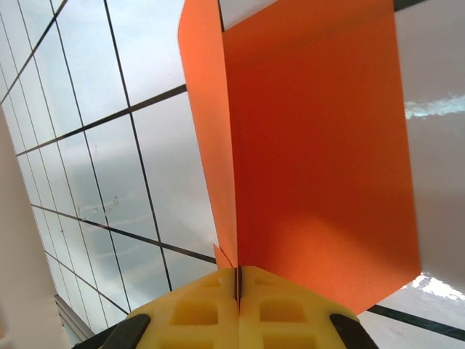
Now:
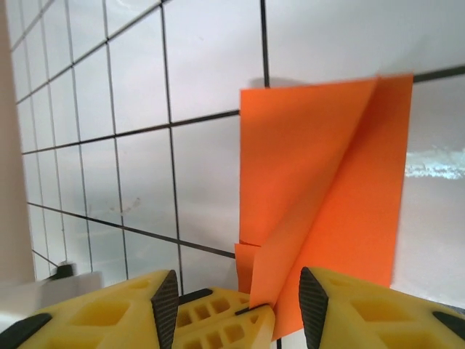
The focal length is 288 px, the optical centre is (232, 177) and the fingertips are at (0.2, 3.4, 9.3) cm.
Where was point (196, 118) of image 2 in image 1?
[153, 98]
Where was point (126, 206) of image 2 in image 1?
[107, 205]
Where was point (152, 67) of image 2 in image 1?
[101, 42]
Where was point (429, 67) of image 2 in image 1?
out of view
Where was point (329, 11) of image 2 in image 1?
out of view
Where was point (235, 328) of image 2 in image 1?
out of view
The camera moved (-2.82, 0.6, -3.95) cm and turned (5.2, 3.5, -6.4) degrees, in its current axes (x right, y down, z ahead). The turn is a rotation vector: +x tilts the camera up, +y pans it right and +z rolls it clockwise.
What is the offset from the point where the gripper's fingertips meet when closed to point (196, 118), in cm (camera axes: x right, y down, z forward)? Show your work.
Match in image 1: (153, 98)
Lens distortion: small
Corrected for the turn = (153, 98) rotated by (-5.2, -3.5, 6.4) degrees = (144, 115)
Disparity in x = 144 - 196 = -52 px
Pixels from centre = 144 - 232 = -88 px
Depth = (focal length × move right - pixels from centre × move ahead) / disparity = (288 × (-2.82) - (-88) × (-3.95)) / (-52) = (-812.16 - 347.6) / (-52) = -1159.76 / (-52) = 22.3 cm
Right of the camera = (x - centre x) × depth / focal length = (196 - 232) × 22.3 / 288 = -2.8 cm
Down from the camera = (y - centre y) × depth / focal length = (118 - 177) × 22.3 / 288 = -4.6 cm
From the fingertips = (right, down, depth) - fingertips = (-2.8, -4.6, 22.3) - (0.2, 3.4, 9.3) = (-3.0, -8.0, 13.0) cm
Is that point where the fingertips would close? no
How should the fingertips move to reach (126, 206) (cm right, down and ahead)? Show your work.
Match in image 1: (107, 205)
Lens distortion: small
Corrected for the turn = (107, 205) rotated by (-5.2, -3.5, 6.4) degrees = (80, 217)
Disparity in x = 80 - 126 = -46 px
Pixels from centre = 80 - 232 = -152 px
Depth = (focal length × move right - pixels from centre × move ahead) / disparity = (288 × (-2.82) - (-152) × (-3.95)) / (-46) = (-812.16 - 600.4) / (-46) = -1412.56 / (-46) = 30.7 cm
Right of the camera = (x - centre x) × depth / focal length = (126 - 232) × 30.7 / 288 = -11.3 cm
Down from the camera = (y - centre y) × depth / focal length = (206 - 177) × 30.7 / 288 = 3.1 cm
From the fingertips = (right, down, depth) - fingertips = (-11.3, 3.1, 30.7) - (0.2, 3.4, 9.3) = (-11.5, -0.3, 21.4) cm
Is that point where the fingertips would close? no
